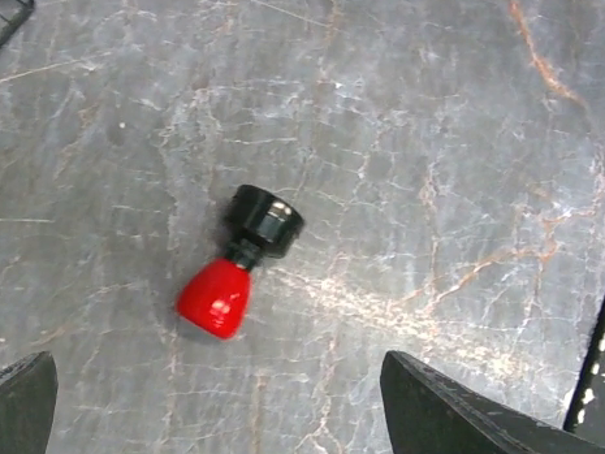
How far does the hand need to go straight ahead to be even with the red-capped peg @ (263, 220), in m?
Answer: Around 0.138 m forward.
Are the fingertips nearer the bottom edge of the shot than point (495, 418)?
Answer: No.
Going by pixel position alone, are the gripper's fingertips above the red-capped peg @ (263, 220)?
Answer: No.
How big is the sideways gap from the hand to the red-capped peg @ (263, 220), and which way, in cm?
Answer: Best guess: 2.3 cm to the right.
